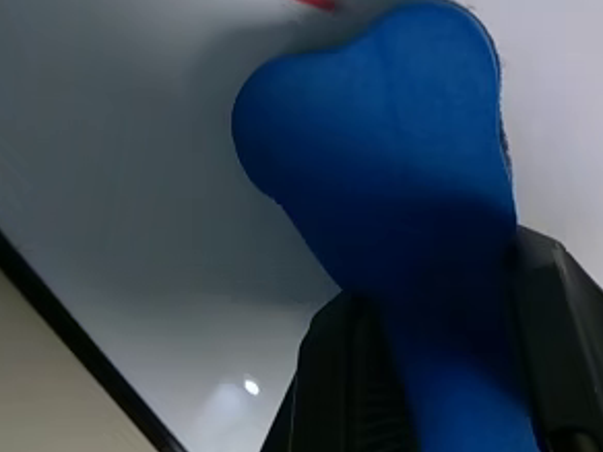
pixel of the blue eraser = (391, 219)
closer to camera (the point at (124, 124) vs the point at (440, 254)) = The point at (440, 254)
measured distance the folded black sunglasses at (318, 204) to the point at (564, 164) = Not in view
